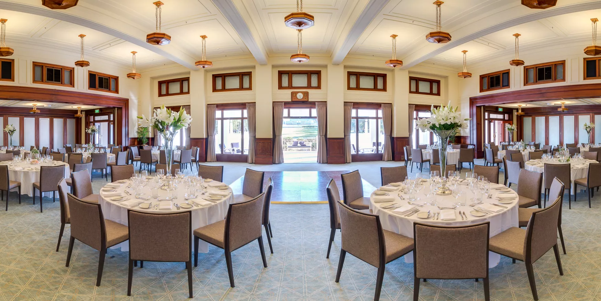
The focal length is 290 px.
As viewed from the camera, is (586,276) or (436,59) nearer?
(586,276)

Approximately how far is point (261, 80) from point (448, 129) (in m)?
9.29

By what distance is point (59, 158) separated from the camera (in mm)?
7340

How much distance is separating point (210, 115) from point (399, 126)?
8237 mm

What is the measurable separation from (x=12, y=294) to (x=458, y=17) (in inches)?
386

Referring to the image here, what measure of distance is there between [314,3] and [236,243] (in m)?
6.59

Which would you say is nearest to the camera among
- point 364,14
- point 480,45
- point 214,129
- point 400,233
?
point 400,233

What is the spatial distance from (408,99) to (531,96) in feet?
14.7

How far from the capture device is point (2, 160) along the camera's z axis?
7234 millimetres

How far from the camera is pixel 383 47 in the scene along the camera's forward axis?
10664 mm

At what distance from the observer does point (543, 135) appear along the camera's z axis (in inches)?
649

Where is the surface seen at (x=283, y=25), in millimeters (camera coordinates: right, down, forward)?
(-506, -3714, 8695)

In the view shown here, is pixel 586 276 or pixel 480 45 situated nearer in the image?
pixel 586 276

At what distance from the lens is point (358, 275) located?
9.23 feet

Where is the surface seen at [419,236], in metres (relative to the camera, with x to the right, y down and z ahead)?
(0.82, 0.59, 2.00)

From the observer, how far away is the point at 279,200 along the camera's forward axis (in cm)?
570

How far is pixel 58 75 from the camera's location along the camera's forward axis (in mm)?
10828

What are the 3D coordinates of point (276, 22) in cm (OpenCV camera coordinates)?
(-69, -371, 845)

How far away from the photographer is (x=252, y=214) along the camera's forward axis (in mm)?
2756

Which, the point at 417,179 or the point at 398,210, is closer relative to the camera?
the point at 398,210

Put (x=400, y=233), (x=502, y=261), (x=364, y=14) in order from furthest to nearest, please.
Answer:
(x=364, y=14)
(x=502, y=261)
(x=400, y=233)

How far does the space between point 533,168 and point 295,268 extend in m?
5.63

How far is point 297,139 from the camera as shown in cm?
1351
